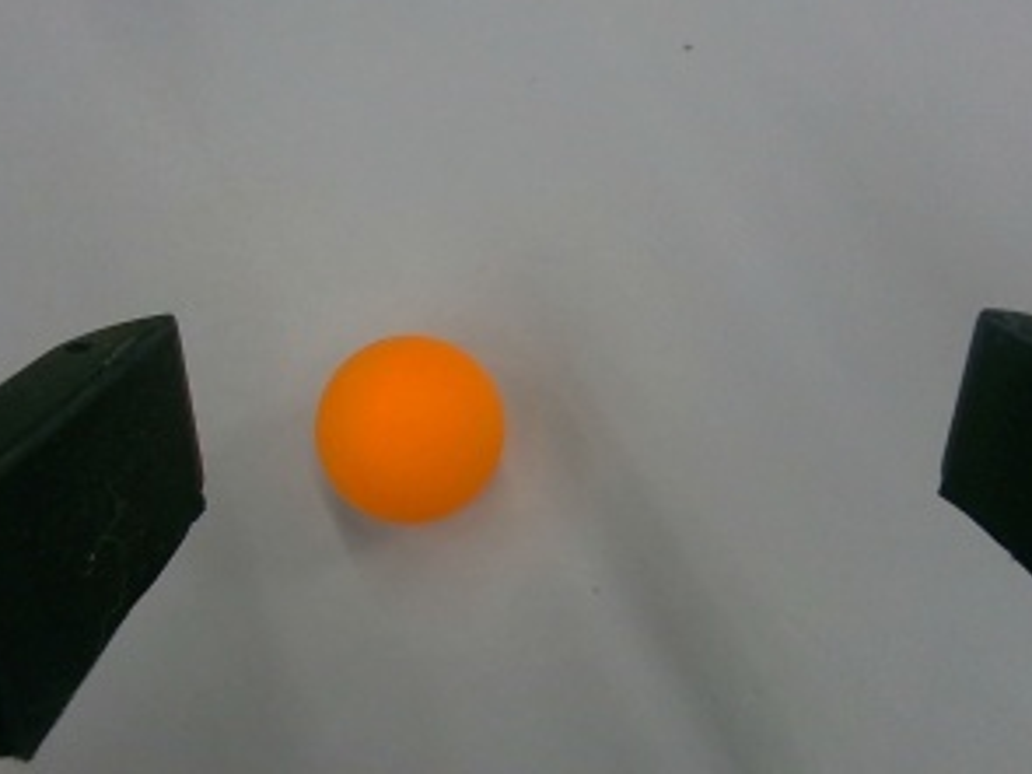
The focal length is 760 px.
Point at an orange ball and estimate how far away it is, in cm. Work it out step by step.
Location: (411, 401)
Opposite edges: (316, 429), (502, 429)
Apparent size = 502 - 316 = 186 px
True size: about 3.8 cm
Depth = focal length * true size / apparent size = 760 * 3.8 / 186 = 15.5 cm
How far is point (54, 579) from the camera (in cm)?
6.3
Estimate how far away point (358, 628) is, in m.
0.170
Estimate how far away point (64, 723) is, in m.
0.164
